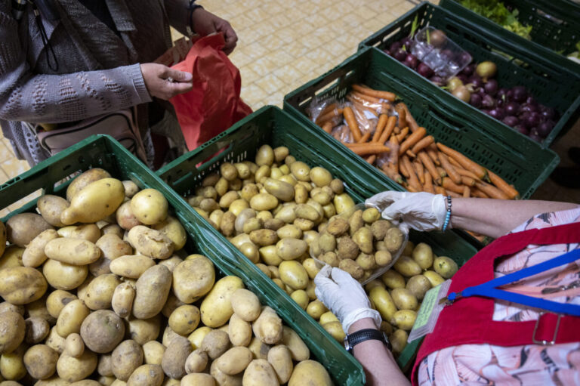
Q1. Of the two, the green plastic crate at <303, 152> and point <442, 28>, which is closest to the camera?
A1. the green plastic crate at <303, 152>

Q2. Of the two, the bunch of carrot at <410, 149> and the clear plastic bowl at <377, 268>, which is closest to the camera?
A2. the clear plastic bowl

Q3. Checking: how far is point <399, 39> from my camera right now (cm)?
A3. about 130.8cm

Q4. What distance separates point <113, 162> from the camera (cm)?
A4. about 79.1cm

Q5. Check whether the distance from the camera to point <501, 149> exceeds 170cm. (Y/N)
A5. N

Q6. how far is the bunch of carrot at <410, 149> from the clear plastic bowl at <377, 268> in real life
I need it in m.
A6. about 0.411m

